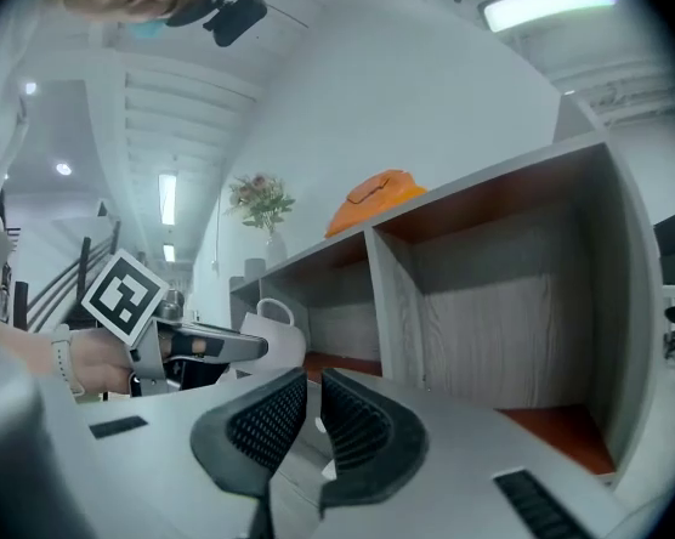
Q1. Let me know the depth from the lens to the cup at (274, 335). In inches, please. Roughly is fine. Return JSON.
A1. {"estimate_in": 9}

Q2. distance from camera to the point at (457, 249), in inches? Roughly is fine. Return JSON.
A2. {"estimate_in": 10}

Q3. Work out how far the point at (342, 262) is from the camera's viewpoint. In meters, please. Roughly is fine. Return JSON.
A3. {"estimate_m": 0.38}

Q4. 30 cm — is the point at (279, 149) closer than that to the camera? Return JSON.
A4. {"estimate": false}

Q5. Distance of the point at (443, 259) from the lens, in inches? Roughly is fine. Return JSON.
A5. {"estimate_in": 11}

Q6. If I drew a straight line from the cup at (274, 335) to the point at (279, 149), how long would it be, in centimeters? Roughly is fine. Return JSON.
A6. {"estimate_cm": 79}

